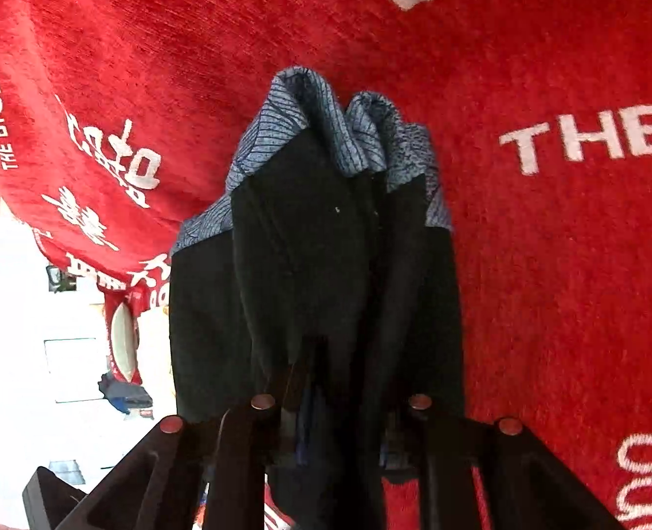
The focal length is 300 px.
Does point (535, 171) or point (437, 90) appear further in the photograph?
point (437, 90)

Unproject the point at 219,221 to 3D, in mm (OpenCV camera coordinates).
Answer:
(-79, -32, 214)

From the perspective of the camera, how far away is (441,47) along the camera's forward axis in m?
0.112

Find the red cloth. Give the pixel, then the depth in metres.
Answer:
(570, 253), 0.093 metres

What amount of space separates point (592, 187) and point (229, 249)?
217 mm

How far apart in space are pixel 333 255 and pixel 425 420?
0.214ft

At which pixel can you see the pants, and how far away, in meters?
(320,258), 0.113 meters

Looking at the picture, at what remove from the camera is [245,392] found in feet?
0.629

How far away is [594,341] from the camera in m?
0.080

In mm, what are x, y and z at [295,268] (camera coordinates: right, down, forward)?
(-12, 1, 121)

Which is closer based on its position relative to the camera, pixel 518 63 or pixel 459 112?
pixel 518 63

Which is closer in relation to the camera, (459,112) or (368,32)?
(368,32)

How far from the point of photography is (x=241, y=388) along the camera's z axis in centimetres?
19.5

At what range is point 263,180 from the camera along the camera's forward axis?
0.392 feet

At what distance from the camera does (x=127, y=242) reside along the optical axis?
0.494 meters

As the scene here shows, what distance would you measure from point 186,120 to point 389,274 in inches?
6.53

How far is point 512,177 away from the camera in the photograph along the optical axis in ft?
0.379

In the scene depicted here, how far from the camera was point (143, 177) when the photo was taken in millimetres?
243

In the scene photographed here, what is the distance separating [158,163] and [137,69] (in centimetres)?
11.5
